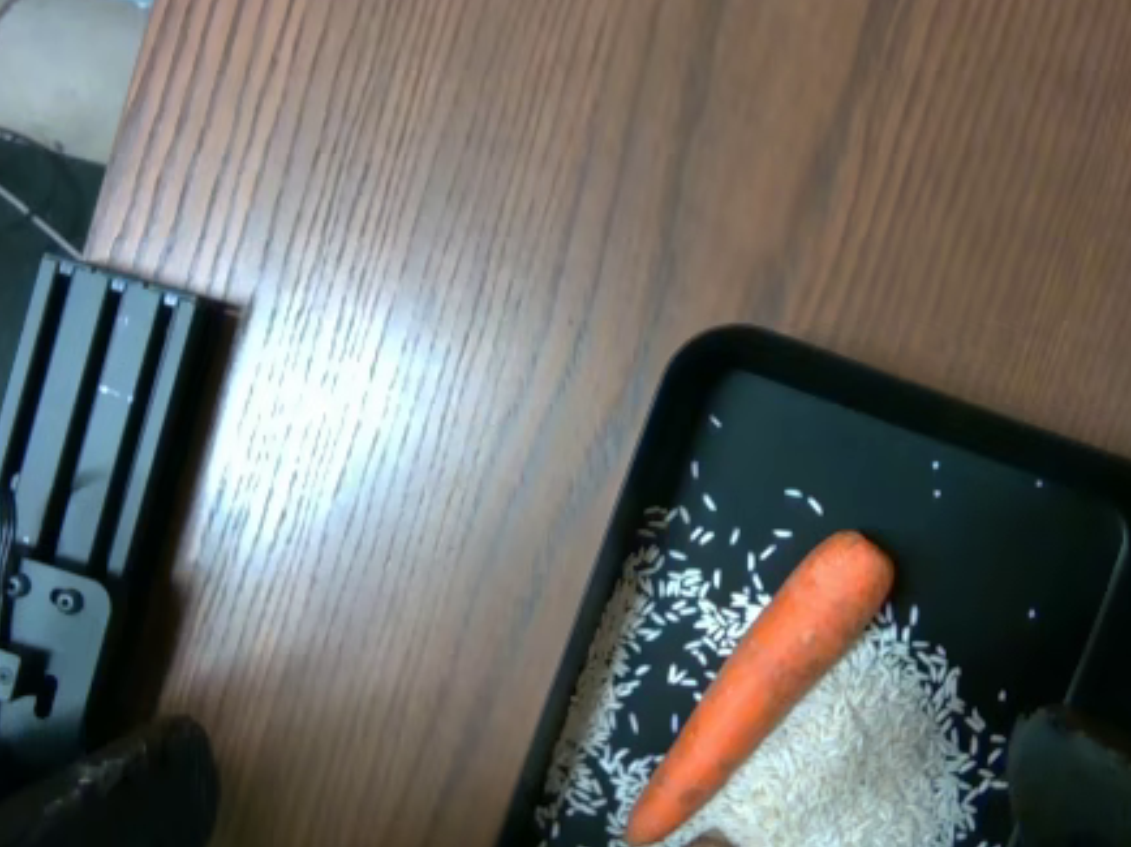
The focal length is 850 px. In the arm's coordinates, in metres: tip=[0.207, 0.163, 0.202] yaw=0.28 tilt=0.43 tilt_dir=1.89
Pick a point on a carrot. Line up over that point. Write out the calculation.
Carrot: at (801, 637)
Spot straight below the gripper: (621, 539)
Error right in the picture ≈ 0.060 m
Error up in the picture ≈ -0.031 m
Picture right, in the arm's axes = (cos(yaw), sin(yaw)) = (cos(0.28), sin(0.28)) = (0.961, 0.276)
Picture up, in the arm's axes = (-sin(yaw), cos(yaw)) = (-0.276, 0.961)
Move = error right * picture right + error up * picture up = 0.060 * (0.961, 0.276) + (-0.031) * (-0.276, 0.961) = (0.066, -0.013) m
Target = tip + move = (0.207, 0.163) + (0.066, -0.013) = (0.273, 0.150) m
Length of the move = sqrt(0.066^2 + (-0.013)^2) = 0.067 m
Lined up before moving (within 0.02 m)? 0.067 >= 0.02, so no
